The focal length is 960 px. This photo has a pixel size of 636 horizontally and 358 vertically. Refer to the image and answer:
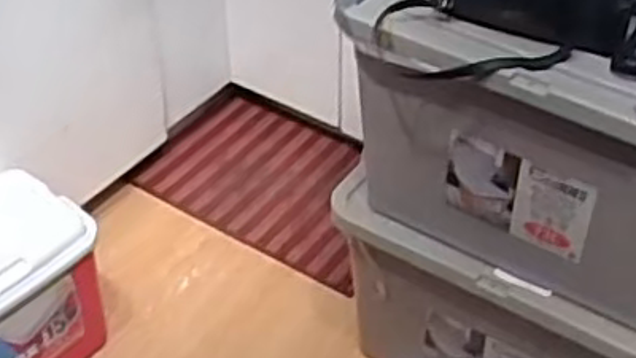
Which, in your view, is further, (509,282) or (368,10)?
(509,282)

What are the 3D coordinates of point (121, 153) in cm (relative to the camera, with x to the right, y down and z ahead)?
(-42.7, -5.6, 212.4)

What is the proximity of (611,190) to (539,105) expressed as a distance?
15.4 centimetres

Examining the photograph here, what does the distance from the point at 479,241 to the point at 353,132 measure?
791 mm

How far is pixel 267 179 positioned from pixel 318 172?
0.123m

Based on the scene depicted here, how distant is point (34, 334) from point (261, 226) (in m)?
0.605

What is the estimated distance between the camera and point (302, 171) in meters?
2.243

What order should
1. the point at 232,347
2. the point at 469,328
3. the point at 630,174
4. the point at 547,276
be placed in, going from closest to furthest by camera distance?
1. the point at 630,174
2. the point at 547,276
3. the point at 469,328
4. the point at 232,347

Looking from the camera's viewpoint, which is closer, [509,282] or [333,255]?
[509,282]

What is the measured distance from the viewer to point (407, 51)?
1255mm

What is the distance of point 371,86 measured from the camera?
1.363 m

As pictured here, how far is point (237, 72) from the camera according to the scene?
2184mm

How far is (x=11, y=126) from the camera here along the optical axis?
1946 mm

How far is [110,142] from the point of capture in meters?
2.097

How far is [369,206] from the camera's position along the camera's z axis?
153.1cm

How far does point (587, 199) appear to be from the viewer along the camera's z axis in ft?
4.143

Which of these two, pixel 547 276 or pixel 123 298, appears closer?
pixel 547 276

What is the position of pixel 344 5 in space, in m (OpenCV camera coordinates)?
(0.036, -0.237, 1.310)

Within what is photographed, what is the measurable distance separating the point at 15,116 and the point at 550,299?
3.699ft

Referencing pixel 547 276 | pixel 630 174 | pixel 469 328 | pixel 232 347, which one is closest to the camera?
pixel 630 174

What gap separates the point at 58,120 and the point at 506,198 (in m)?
1.036

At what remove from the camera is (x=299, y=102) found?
221.4cm

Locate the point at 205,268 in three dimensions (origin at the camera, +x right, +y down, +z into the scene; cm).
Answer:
(-23.0, 18.3, 199.9)
